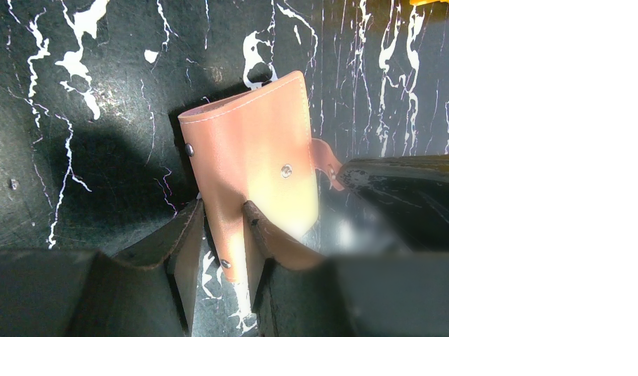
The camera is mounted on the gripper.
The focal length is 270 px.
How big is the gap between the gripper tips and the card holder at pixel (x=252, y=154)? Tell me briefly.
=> Estimated at 3.3 cm.
